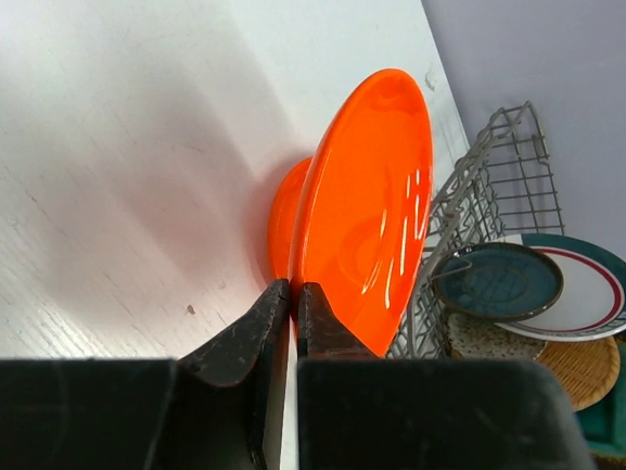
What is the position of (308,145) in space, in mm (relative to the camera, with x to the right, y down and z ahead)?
(-4, -77, 374)

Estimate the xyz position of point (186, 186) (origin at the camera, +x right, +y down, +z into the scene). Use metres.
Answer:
(-0.084, -0.032, 0.282)

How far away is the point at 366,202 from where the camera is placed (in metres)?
0.211

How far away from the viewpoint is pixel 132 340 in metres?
0.249

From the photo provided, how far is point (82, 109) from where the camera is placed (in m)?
0.237

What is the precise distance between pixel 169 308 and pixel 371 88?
183mm

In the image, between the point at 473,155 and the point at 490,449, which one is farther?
the point at 473,155

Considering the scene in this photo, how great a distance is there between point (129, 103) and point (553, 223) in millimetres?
623

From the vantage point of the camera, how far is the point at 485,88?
0.585m

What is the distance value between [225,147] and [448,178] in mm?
365

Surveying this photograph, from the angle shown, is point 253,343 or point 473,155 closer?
point 253,343

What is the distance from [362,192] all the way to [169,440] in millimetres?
175

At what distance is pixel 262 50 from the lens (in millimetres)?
340

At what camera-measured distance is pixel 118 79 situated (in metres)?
0.254

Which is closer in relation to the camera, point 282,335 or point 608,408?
point 282,335

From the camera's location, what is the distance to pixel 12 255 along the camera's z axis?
0.682ft

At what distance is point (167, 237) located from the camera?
0.270 m

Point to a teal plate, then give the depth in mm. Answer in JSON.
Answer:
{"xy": [499, 283], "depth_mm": 492}
